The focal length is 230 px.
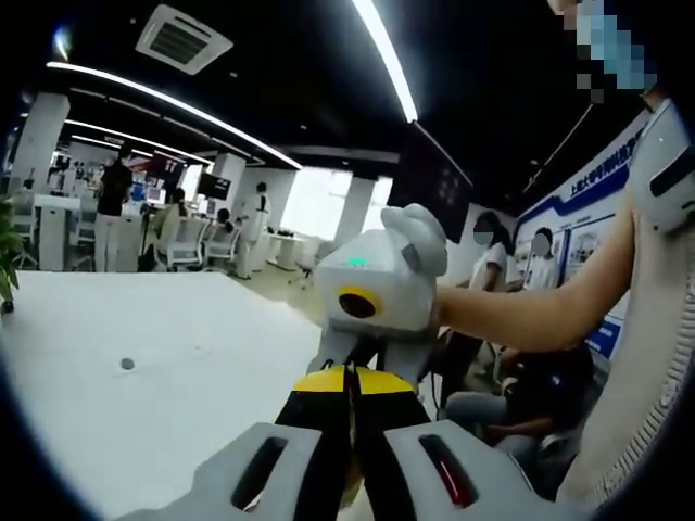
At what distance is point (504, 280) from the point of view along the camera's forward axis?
1458 mm

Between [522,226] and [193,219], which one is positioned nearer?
[193,219]

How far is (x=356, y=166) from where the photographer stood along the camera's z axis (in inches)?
198.66

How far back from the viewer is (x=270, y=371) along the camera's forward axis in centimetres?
51.0

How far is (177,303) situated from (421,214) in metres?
0.84

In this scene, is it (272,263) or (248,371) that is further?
(272,263)

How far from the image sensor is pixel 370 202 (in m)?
5.14

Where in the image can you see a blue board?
[581, 206]

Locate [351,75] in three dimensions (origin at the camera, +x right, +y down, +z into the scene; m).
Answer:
(-0.004, -2.191, 2.062)

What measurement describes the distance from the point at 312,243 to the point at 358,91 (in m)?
3.43

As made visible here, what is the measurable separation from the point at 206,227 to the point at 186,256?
47.1cm

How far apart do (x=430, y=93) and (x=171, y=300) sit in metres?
2.80

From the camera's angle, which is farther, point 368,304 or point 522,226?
point 522,226

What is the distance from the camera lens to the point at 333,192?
5.34 metres

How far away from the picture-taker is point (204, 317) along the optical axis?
62.9cm

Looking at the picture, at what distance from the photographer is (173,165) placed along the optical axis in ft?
7.60

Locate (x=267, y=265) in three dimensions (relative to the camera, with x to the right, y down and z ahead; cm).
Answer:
(-180.5, 9.0, 472.9)

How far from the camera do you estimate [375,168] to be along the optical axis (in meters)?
4.89
